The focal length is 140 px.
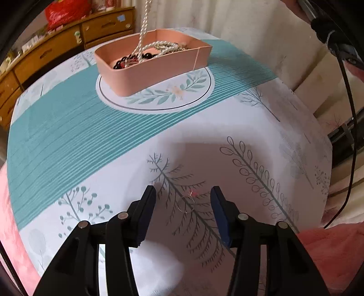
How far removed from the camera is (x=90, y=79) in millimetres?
182

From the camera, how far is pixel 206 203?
0.129 metres

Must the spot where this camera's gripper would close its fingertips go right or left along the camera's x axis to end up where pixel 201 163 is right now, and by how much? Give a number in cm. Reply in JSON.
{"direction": "right", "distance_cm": 2.1}

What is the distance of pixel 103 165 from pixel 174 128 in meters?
0.090

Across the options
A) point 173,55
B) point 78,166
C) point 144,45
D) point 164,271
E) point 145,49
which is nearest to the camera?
point 164,271

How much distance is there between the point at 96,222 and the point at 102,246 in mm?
25

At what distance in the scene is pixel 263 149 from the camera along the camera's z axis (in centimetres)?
16.8

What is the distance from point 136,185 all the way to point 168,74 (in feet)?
0.529

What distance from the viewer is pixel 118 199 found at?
11.8cm

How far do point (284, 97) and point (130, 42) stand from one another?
35.5cm

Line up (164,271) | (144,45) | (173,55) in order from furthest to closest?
(144,45) > (173,55) > (164,271)

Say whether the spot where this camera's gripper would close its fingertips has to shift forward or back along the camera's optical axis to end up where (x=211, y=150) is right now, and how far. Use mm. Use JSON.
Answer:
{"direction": "forward", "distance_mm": 24}

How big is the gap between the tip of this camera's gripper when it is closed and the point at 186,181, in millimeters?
11

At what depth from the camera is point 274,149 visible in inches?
6.76

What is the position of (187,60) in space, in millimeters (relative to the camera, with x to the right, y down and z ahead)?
(9, -146, 183)

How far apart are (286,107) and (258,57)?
0.742 ft

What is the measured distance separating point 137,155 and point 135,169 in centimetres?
1.5

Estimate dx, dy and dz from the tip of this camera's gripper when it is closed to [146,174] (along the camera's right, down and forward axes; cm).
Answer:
(-3.4, -1.5, 0.2)

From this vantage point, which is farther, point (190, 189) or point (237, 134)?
point (237, 134)

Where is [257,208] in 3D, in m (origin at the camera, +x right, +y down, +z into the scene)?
(0.086, 0.060, 0.133)

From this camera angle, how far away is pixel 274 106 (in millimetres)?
218

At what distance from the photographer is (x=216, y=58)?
0.259m

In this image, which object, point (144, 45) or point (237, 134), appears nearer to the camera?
point (237, 134)

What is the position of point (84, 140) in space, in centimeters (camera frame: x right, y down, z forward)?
(-11.4, -1.7, 13.7)

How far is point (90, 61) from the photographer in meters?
0.208

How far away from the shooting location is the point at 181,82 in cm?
19.7

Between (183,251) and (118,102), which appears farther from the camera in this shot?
(118,102)
